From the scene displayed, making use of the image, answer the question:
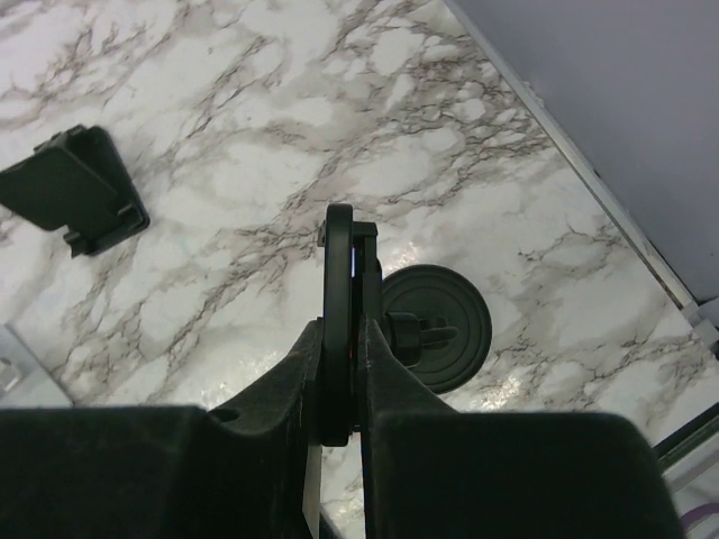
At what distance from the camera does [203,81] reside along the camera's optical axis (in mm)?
434

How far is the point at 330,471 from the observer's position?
381 millimetres

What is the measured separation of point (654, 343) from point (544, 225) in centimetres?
14.2

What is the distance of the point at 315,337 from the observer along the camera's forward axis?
12.6cm

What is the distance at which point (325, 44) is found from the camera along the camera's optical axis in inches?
17.16

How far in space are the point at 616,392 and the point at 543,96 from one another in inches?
11.32

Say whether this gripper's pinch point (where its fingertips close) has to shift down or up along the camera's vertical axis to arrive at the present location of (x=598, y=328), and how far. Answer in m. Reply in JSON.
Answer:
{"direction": "down", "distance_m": 0.031}

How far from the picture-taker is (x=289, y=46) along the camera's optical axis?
1.433 ft

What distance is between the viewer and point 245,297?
404 mm

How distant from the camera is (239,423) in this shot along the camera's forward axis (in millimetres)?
70

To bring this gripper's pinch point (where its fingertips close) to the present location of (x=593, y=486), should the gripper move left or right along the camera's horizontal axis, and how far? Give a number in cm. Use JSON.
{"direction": "right", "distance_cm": 2.2}

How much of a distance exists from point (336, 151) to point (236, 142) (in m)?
0.10

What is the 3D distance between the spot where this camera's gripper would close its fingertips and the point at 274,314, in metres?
0.26

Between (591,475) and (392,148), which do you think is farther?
(392,148)

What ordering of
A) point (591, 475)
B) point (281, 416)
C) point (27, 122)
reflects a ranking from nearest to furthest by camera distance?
point (591, 475)
point (281, 416)
point (27, 122)

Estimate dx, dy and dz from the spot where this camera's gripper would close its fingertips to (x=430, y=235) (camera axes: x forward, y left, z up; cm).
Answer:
(25.8, -6.9, 5.3)

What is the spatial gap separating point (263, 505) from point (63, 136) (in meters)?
0.45

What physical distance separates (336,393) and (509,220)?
1.074 feet

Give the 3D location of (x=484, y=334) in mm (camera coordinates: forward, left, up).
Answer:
(362, -100, -51)

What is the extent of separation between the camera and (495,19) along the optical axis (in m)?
0.43

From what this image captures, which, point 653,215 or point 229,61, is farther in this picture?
point 229,61

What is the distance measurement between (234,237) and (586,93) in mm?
347

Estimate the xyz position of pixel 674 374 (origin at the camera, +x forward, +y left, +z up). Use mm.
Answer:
(384, -275, -90)

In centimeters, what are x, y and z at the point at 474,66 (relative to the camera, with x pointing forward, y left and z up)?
(42.8, -11.0, 20.0)

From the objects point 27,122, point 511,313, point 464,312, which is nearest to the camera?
point 464,312

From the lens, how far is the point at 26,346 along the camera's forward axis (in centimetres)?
40.3

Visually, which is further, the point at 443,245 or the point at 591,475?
the point at 443,245
